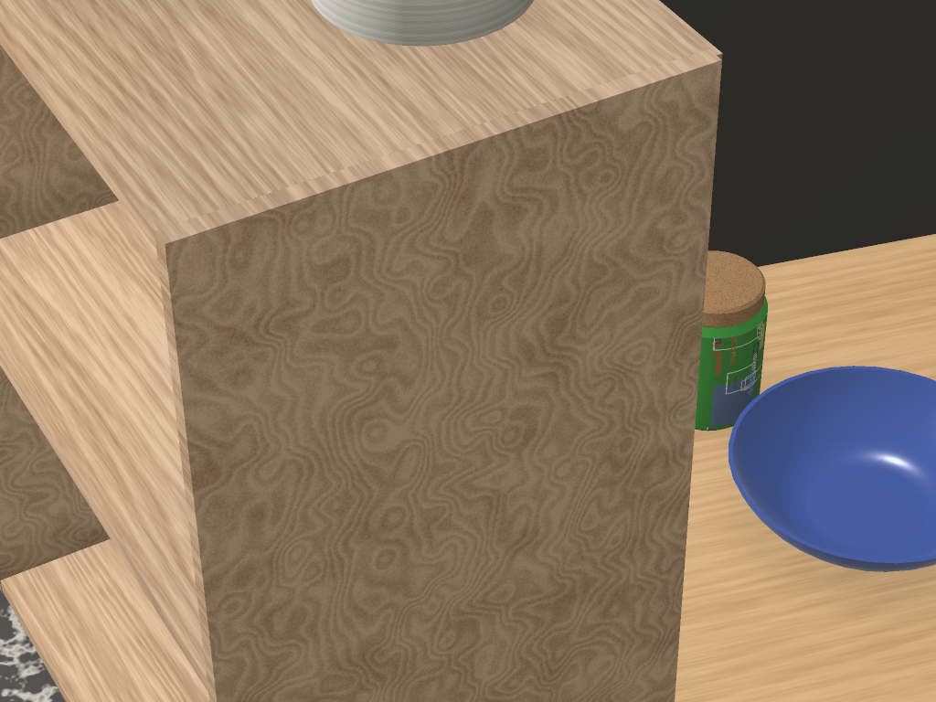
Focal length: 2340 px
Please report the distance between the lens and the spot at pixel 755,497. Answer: About 1.47 m.
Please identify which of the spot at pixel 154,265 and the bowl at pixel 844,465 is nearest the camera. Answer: The spot at pixel 154,265.
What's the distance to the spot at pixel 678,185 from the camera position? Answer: About 1.00 m.
